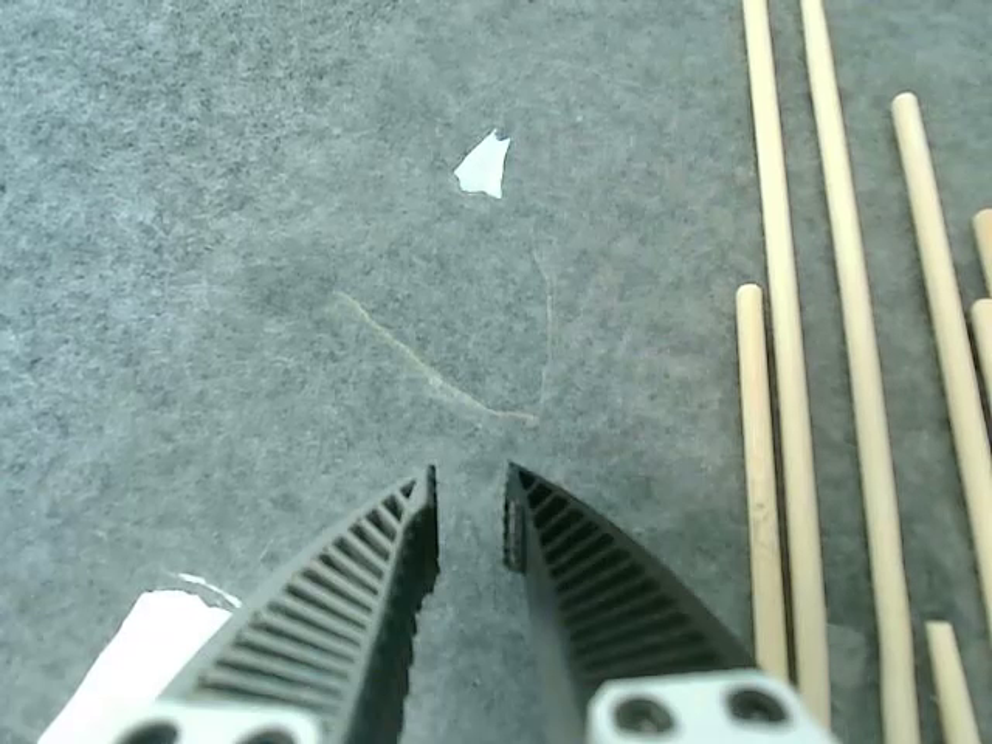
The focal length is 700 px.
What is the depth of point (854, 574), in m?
0.148
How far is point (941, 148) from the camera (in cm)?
17.5
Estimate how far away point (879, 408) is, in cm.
15.5
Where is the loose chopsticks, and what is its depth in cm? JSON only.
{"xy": [791, 388], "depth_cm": 15.5}
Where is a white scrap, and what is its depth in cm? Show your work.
Pixel: (484, 166)
Edge pixels: (463, 158), (504, 165)
Apparent span = sqrt((504 - 463)**2 + (165 - 158)**2) = 42 px
Actual span ~ 1.1 cm
Depth = focal length * actual span / apparent span = 700 * 1.1 / 42 = 18.3 cm
